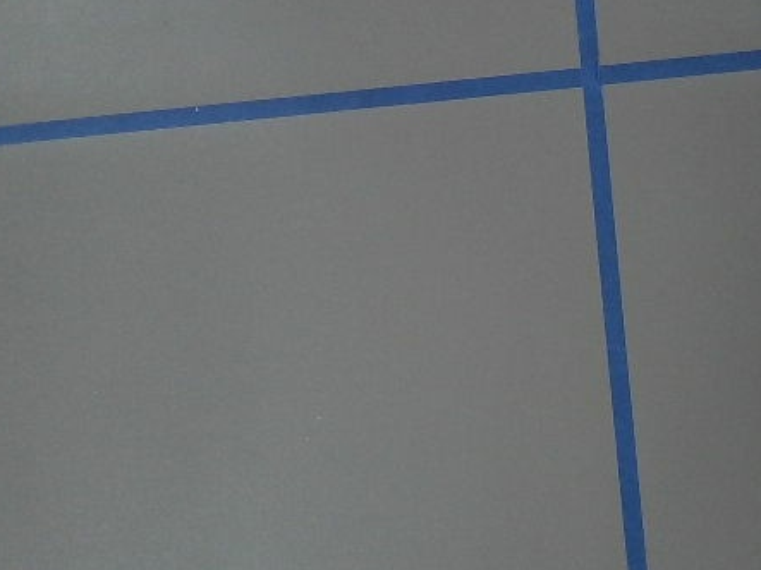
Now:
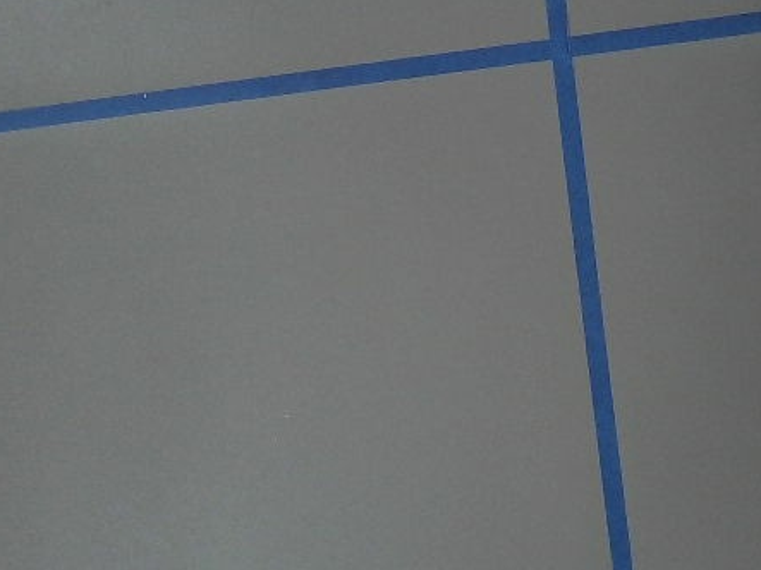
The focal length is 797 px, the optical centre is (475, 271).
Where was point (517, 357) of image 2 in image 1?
[542, 368]
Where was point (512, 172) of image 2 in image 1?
[542, 191]
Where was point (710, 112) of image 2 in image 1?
[731, 140]
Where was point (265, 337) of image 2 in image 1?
[301, 341]
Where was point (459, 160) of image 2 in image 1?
[492, 179]
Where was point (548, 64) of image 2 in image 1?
[579, 91]
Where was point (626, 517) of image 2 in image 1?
[641, 525]
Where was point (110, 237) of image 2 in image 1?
[157, 242]
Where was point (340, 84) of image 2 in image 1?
[382, 104]
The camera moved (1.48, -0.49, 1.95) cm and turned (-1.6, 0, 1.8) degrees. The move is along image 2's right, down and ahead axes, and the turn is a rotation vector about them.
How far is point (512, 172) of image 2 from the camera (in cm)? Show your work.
Match in image 1: (542, 191)
Lens distortion: small
Corrected for the turn = (542, 191) rotated by (1.6, 0, -1.8) degrees = (539, 166)
Parallax in x = 539 - 512 = 27 px
Pixels from centre = 539 - 475 = 64 px
Depth = (focal length · move right - pixels from centre · move ahead) / parallax = (797 · 1.48 - 64 · 1.95) / 27 = (1179.56 - 124.8) / 27 = 1054.76 / 27 = 39.1 cm
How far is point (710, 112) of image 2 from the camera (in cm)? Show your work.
Match in image 1: (731, 140)
Lens distortion: small
Corrected for the turn = (731, 140) rotated by (1.6, 0, -1.8) degrees = (728, 109)
Parallax in x = 728 - 710 = 18 px
Pixels from centre = 728 - 475 = 253 px
Depth = (focal length · move right - pixels from centre · move ahead) / parallax = (797 · 1.48 - 253 · 1.95) / 18 = (1179.56 - 493.35) / 18 = 686.21 / 18 = 38.1 cm
